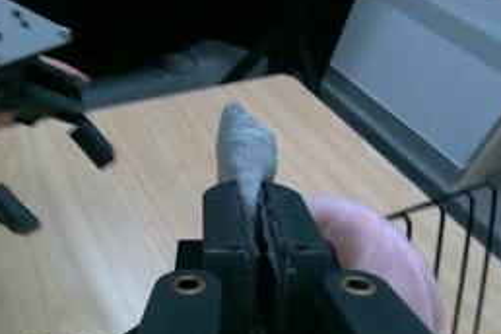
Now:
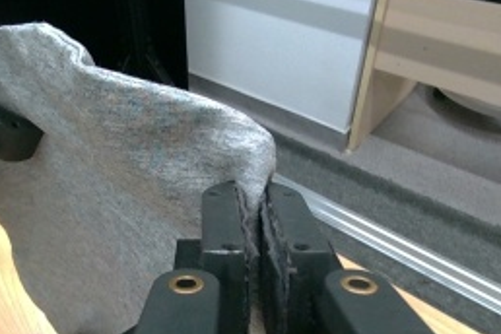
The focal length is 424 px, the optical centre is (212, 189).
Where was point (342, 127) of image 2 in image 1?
[460, 162]
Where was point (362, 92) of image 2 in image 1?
[497, 135]
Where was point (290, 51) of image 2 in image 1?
[438, 72]
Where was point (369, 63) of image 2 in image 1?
out of view
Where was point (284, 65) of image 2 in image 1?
[426, 83]
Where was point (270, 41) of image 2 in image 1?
[422, 57]
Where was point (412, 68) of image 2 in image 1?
out of view
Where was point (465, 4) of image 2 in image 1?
out of view
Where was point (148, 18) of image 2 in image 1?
out of view
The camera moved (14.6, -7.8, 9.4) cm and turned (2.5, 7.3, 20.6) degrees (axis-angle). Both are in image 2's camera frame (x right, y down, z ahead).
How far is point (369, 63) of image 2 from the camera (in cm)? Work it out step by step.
Same point in image 1: out of view, so can't triangulate
Depth by eye ≈ 129.0 cm
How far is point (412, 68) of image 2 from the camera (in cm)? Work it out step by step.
Same point in image 1: out of view, so can't triangulate
Depth by eye ≈ 122.9 cm
